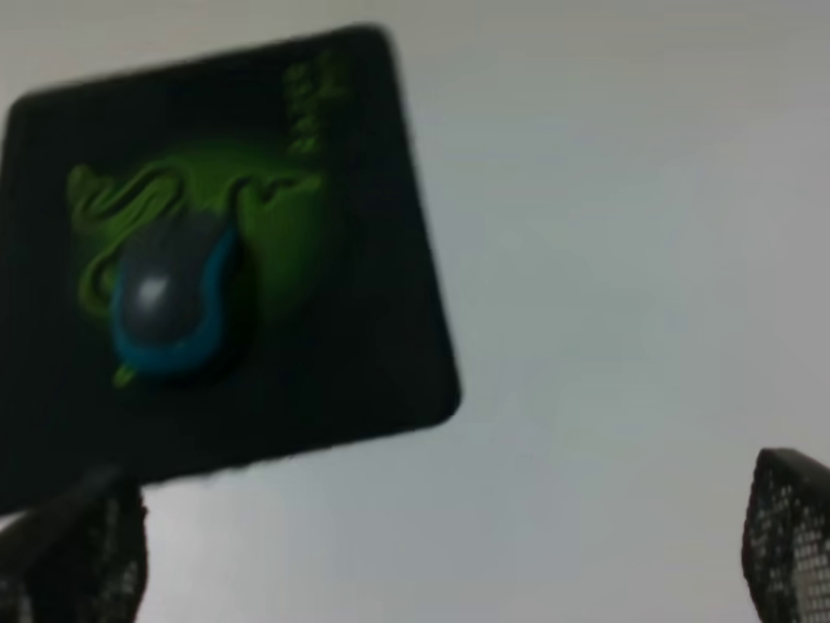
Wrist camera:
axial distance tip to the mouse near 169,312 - 24.7 cm.
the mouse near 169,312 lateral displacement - Left 11.9 cm.
